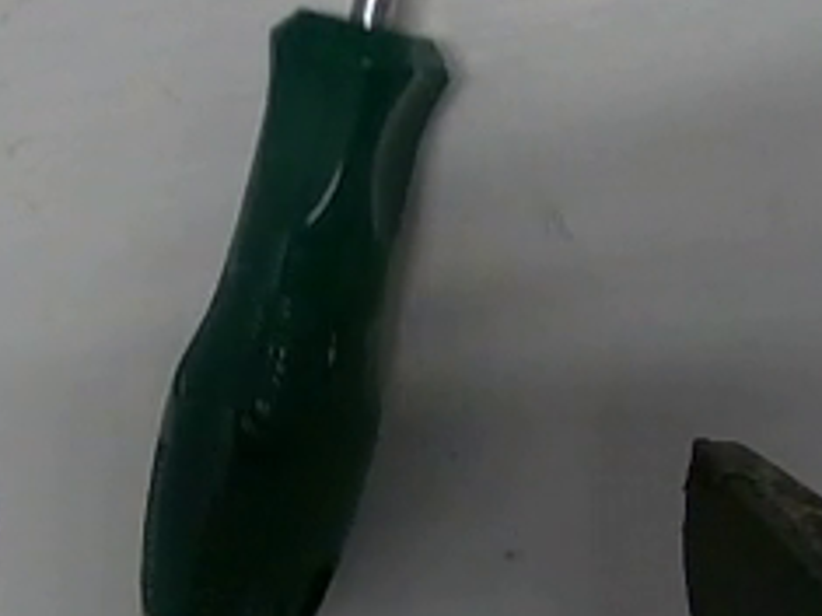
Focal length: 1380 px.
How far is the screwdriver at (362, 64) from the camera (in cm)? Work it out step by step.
Physical size ~ 2.4 cm
Edge pixels: (272, 41), (441, 84)
Apparent size = sqrt((441 - 272)**2 + (84 - 41)**2) = 174 px
Distance from the camera = focal length * physical size / apparent size = 1380 * 2.4 / 174 = 19.0 cm
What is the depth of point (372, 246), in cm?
19.0
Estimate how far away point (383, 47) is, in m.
0.18
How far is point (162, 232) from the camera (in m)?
0.22
